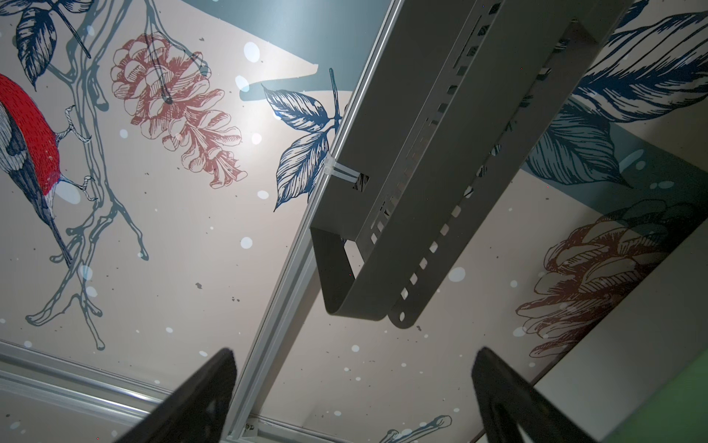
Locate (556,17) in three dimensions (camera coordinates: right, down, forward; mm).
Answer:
(87, -79, 105)

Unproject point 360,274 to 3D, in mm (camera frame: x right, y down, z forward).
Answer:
(5, 32, 145)

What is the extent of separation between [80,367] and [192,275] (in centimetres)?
25.8

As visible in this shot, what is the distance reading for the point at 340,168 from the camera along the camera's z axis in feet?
0.787

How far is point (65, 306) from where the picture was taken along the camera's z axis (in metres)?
0.369

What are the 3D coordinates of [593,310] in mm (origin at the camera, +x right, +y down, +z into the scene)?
(349, 128, 361)

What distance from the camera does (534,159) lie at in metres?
0.298

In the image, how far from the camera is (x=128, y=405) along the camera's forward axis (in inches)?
15.47

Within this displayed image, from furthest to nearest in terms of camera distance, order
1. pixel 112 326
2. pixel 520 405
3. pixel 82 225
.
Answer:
pixel 112 326, pixel 82 225, pixel 520 405

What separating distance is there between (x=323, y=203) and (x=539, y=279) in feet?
1.063

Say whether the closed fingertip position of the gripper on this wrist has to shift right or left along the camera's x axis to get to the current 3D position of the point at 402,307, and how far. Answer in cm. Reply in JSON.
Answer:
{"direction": "right", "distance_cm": 3.8}

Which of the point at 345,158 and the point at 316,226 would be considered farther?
the point at 316,226

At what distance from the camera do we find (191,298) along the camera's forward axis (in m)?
0.366

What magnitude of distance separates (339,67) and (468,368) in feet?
1.509

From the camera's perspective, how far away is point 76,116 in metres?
0.286

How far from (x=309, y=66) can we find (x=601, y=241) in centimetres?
42.0

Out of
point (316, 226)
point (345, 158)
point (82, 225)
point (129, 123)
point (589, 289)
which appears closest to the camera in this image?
point (345, 158)

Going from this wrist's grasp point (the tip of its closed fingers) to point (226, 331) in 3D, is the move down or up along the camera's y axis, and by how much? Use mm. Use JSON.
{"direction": "down", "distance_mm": 116}

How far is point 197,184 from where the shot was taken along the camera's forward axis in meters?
0.311

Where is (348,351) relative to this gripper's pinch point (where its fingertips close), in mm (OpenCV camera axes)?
(-6, 154, 310)

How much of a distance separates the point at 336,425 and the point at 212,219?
41.5 centimetres

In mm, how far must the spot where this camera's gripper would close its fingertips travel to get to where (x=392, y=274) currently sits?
65

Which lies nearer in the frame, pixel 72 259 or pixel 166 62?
pixel 166 62

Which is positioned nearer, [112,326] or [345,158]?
[345,158]

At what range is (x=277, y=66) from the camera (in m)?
0.268

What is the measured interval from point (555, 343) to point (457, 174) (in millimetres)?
419

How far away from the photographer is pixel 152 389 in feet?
1.369
